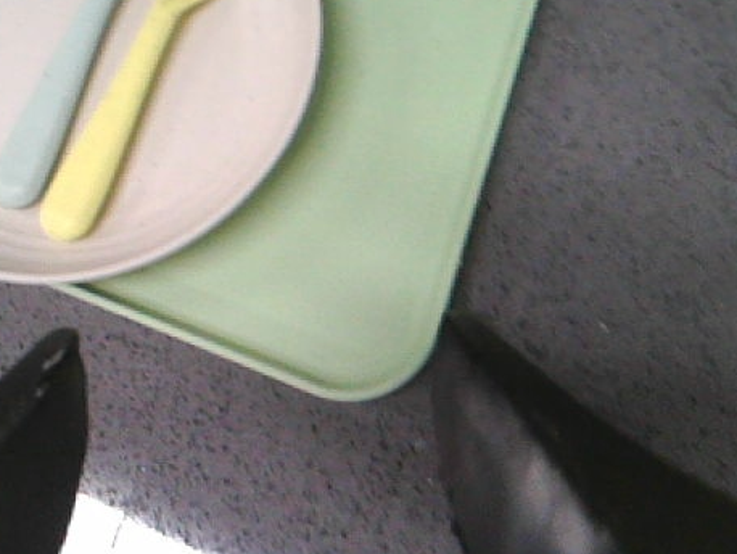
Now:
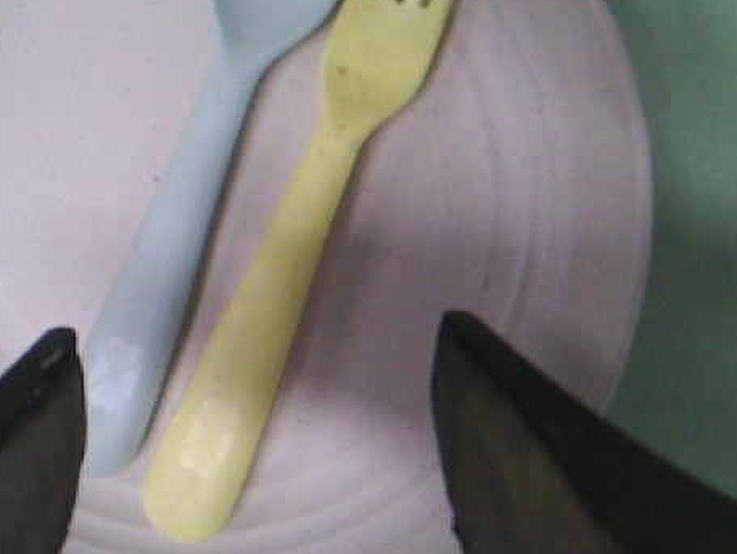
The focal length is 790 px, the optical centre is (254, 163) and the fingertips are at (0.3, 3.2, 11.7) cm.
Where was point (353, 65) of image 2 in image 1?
out of view
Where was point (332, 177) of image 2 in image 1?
[159, 32]
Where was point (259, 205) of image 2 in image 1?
[118, 53]
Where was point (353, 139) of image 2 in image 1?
[173, 13]
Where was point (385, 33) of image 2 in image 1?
out of view
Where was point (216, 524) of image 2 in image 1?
[85, 230]
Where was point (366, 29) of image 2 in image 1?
out of view
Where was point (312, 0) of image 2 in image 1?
out of view
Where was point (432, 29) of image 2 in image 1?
out of view
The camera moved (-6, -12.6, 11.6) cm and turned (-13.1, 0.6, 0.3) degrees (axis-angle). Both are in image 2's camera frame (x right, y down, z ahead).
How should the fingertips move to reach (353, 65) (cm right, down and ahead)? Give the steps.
Same point in image 1: out of view, so can't triangulate
Estimated depth: about 18.7 cm
Right of the camera = (x - centre x) * depth / focal length = (353 - 254) * 18.7 / 790 = 2.3 cm
Down from the camera = (y - centre y) * depth / focal length = (65 - 163) * 18.7 / 790 = -2.3 cm
Offset = (right, down, depth) - fingertips = (2.3, -2.3, 18.7) - (0.3, 3.2, 11.7) = (2.0, -5.5, 7.0) cm
Would the fingertips close on that exact spot? no
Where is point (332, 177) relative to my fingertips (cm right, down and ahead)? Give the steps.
Same point in image 1: (159, 32)
Lens distortion: small
Without the rotation = (159, 32) rotated by (13.1, -0.6, -0.3) degrees = (143, -164)
Shift in y = -164 - 177 = -341 px
Pixels from centre = -164 - 163 = -327 px
Depth = (focal length * move down - pixels from centre * move ahead) / shift = (790 * (-12.6) - (-327) * 11.6) / (-341) = (-9954 - (-3793.2)) / (-341) = -6160.8 / (-341) = 18.1 cm
Right of the camera = (x - centre x) * depth / focal length = (332 - 254) * 18.1 / 790 = 1.8 cm
Down from the camera = (y - centre y) * depth / focal length = (177 - 163) * 18.1 / 790 = 0.3 cm
Offset = (right, down, depth) - fingertips = (1.8, 0.3, 18.1) - (0.3, 3.2, 11.7) = (1.5, -2.9, 6.4) cm
Would the fingertips close on that exact spot? no
